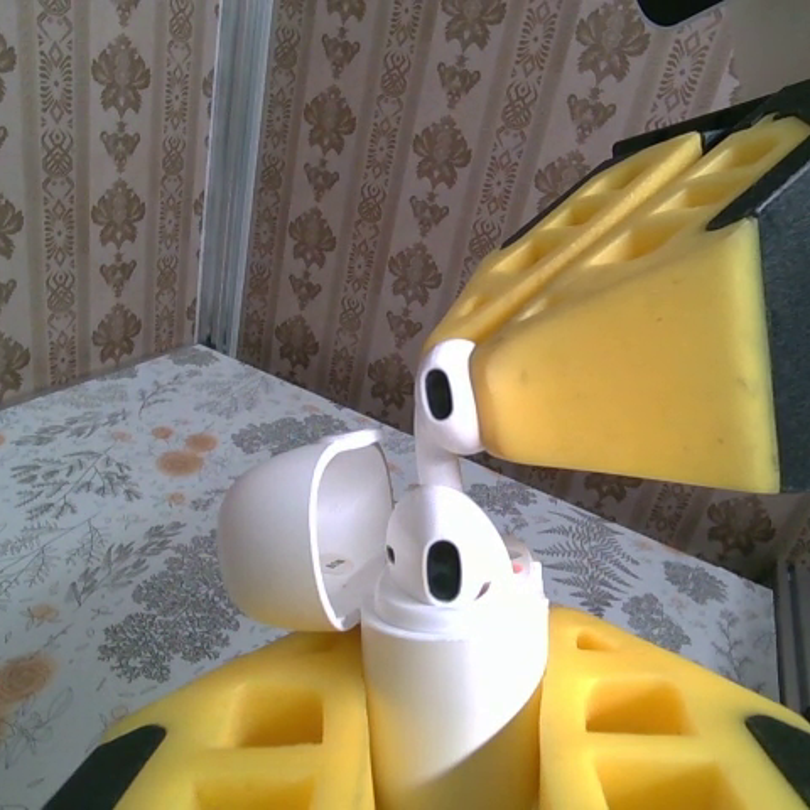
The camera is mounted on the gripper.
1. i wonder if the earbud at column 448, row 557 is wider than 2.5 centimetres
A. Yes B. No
B.
